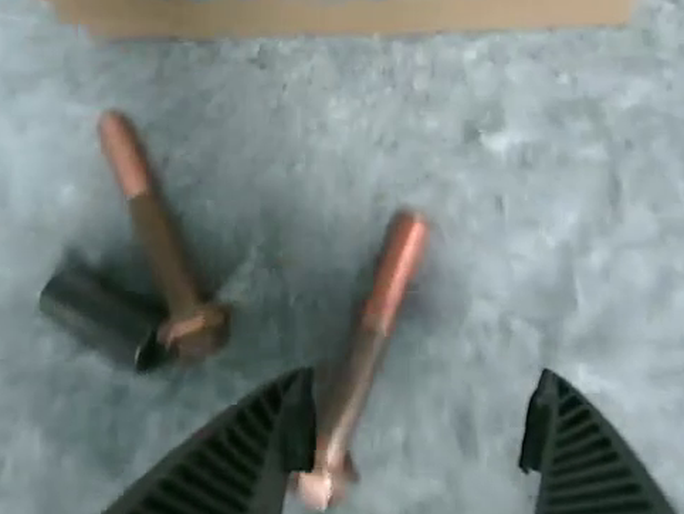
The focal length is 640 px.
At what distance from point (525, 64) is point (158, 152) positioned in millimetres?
107

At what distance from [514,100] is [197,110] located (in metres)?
0.09

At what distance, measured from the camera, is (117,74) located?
199 millimetres

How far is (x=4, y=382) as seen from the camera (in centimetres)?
19.5

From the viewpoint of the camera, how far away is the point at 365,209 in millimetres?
173

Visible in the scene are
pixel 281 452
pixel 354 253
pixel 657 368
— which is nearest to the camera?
pixel 281 452

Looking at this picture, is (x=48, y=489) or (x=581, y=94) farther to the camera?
(x=48, y=489)

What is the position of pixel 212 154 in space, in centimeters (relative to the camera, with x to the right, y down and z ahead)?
(-3.7, -3.0, 18.8)

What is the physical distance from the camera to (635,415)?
149 mm

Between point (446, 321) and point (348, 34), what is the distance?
0.274ft

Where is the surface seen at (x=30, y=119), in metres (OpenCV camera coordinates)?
(-0.097, -0.043, 0.205)

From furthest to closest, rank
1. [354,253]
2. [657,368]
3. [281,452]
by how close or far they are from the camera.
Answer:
[354,253], [657,368], [281,452]

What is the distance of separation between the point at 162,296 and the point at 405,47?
9.7 centimetres

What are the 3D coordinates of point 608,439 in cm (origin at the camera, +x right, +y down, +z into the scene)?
(4.3, 2.9, 10.1)

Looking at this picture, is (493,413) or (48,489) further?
(48,489)

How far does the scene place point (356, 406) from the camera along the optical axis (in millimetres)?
162

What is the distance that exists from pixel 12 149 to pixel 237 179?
77mm

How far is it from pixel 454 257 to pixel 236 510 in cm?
9.3

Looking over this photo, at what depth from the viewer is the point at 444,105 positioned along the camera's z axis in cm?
17.2

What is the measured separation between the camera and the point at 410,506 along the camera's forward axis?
16.0 centimetres

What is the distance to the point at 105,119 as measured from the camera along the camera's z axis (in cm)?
19.1

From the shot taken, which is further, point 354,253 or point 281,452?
point 354,253

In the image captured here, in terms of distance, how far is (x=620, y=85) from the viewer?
16.0 cm
